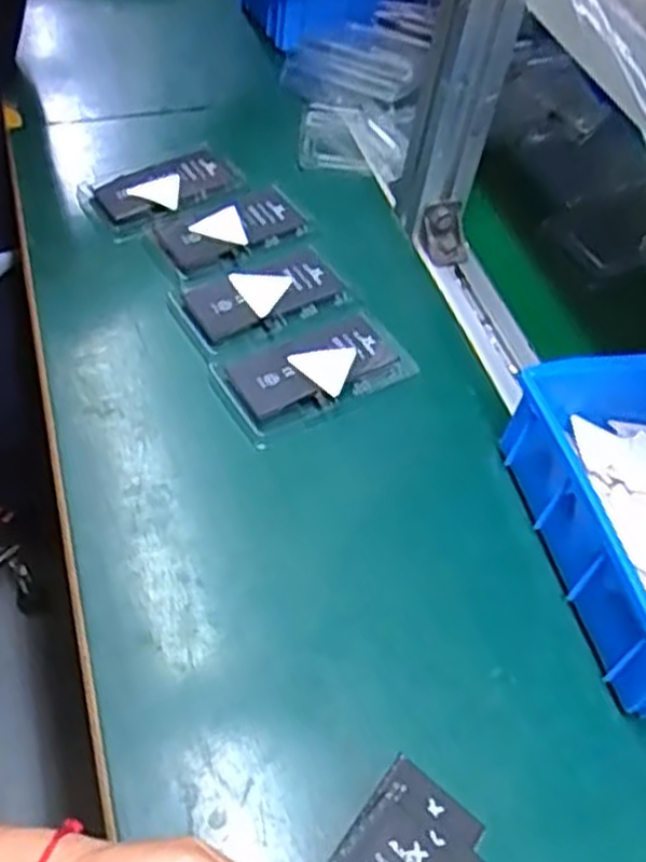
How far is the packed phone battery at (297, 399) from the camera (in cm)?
57.3
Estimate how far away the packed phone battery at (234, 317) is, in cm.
61.7
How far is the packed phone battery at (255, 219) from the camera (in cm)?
66.0
